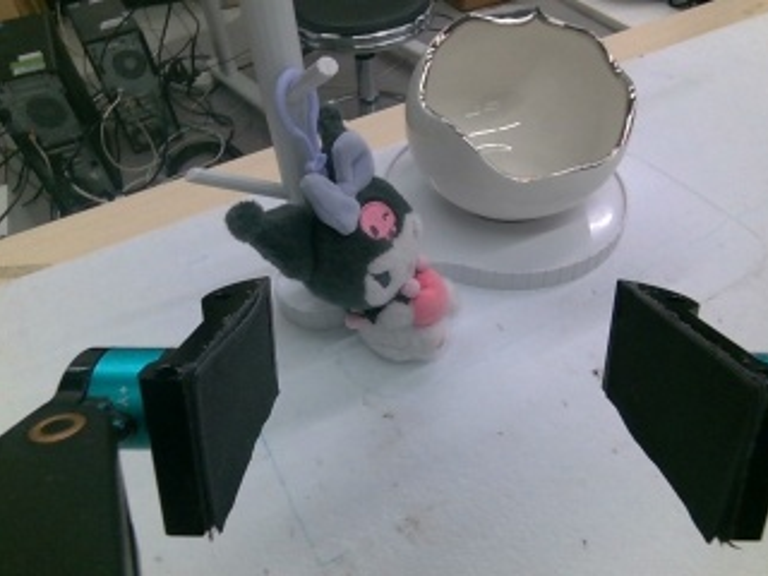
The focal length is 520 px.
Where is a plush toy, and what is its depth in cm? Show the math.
Location: (339, 241)
Edge pixels: (319, 297), (407, 202)
Size in pixels = sqrt((407 - 319)**2 + (297 - 202)**2) = 129 px
True size ~ 6.0 cm
Distance = focal length * true size / size in pixels = 520 * 6.0 / 129 = 24.2 cm
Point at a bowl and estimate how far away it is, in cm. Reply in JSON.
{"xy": [519, 99], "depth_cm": 36.2}
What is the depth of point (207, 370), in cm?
7.3
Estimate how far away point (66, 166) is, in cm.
131.5
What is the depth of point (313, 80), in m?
0.181
